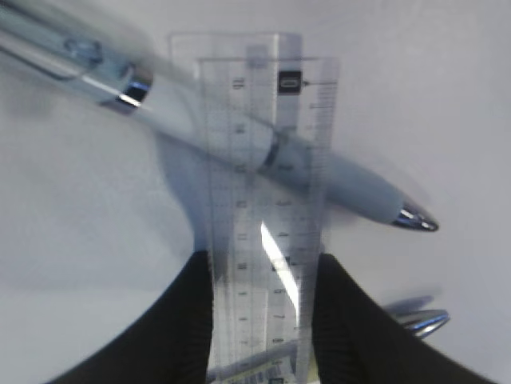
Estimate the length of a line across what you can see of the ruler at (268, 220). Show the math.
Real size ≈ 3.0 cm
Edge pixels: (207, 220), (322, 220)
Size in the image = 322 − 207 = 115 px
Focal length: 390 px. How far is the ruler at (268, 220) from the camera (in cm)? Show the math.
Distance = focal length × real size ÷ size in the image = 390 × 3.0 ÷ 115 = 10.2 cm
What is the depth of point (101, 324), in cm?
12.7
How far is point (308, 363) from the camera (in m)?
0.132
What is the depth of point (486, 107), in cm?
9.5
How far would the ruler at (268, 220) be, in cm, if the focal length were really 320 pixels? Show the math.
Distance = focal length × real size ÷ size in the image = 320 × 3.0 ÷ 115 = 8.3 cm
